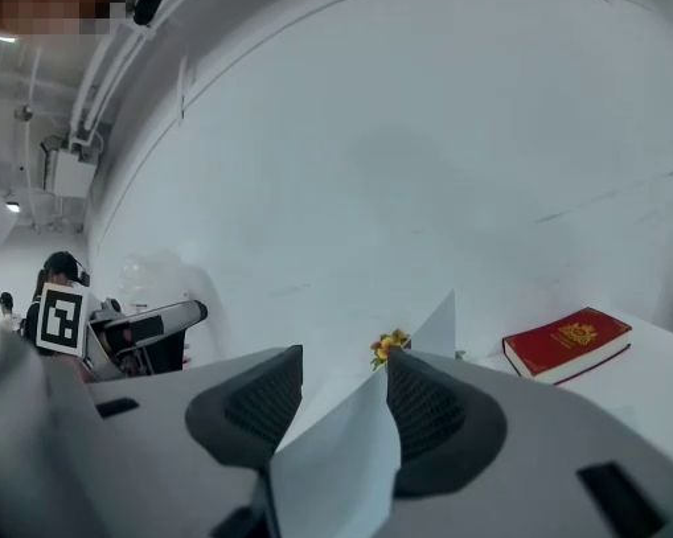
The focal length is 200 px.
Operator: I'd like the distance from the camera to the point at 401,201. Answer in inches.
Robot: 18.0
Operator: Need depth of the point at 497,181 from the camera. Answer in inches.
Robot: 14.3
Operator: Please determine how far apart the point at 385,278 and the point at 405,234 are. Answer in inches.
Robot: 4.7
